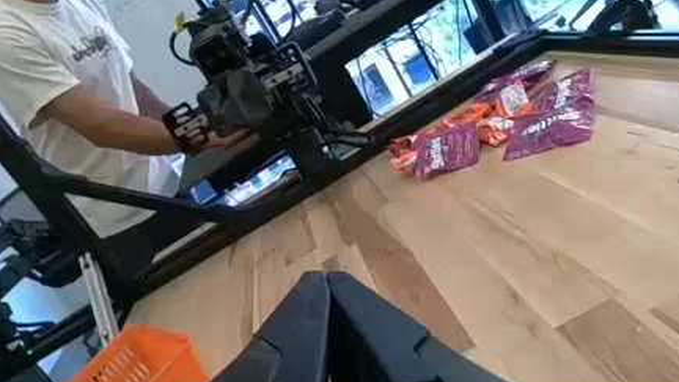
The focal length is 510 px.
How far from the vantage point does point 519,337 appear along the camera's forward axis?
32.9 centimetres

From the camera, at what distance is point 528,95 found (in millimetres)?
651

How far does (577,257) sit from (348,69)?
2.752ft

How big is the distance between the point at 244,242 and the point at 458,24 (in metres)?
2.664

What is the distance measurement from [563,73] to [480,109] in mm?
103

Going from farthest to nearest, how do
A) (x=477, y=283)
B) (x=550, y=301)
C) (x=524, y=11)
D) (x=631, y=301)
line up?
(x=524, y=11) > (x=477, y=283) > (x=550, y=301) > (x=631, y=301)

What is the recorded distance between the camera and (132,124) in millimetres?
856

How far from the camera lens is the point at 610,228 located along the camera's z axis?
1.223 feet

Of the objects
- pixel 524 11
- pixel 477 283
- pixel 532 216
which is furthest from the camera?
pixel 524 11

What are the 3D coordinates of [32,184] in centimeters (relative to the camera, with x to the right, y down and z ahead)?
(-44.0, -0.9, 68.8)

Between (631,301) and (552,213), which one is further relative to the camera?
(552,213)

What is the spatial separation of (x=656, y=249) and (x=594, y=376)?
104 mm

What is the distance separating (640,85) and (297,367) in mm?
567

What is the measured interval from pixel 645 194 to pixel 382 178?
332mm

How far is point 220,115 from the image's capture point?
52.5 cm

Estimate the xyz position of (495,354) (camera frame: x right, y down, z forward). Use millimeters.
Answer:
(96, 102, 326)

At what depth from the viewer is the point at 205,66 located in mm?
579

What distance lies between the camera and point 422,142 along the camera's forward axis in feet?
2.159

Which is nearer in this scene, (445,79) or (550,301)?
(550,301)

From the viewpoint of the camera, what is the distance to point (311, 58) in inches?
42.93

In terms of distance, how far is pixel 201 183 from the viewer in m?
1.067

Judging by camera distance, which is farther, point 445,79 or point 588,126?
point 445,79

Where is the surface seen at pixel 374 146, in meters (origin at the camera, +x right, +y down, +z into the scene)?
(0.049, -0.064, 0.767)
